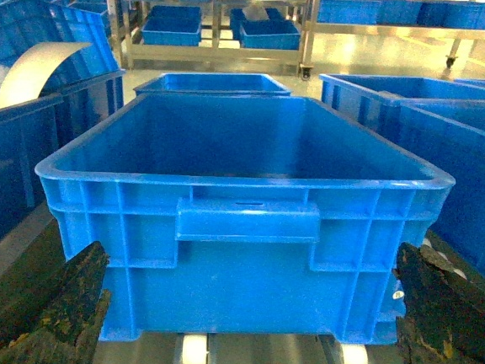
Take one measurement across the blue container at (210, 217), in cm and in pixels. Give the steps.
Real size ≈ 29.0 cm
Endpoints: (55, 216), (434, 220)
Size in pixels = √((434 − 55)² + (220 − 216)²) = 379 px
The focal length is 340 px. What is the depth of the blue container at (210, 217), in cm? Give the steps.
Depth = focal length × real size / size in pixels = 340 × 29.0 / 379 = 26.0 cm
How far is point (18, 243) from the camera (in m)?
0.41
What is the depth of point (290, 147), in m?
0.65
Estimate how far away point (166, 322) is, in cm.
30.2
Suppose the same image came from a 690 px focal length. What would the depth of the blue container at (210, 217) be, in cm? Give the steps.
Depth = focal length × real size / size in pixels = 690 × 29.0 / 379 = 52.8 cm
